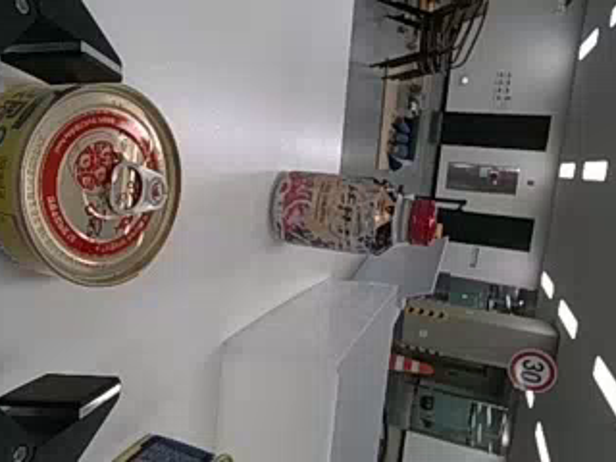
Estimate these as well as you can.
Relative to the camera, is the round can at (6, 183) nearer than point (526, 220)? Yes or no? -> Yes
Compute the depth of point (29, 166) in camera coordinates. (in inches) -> 5.3 inches
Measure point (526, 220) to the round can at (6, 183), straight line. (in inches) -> 394.0 inches
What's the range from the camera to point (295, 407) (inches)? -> 11.2 inches
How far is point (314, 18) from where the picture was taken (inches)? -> 15.8 inches
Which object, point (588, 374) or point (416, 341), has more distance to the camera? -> Point (416, 341)
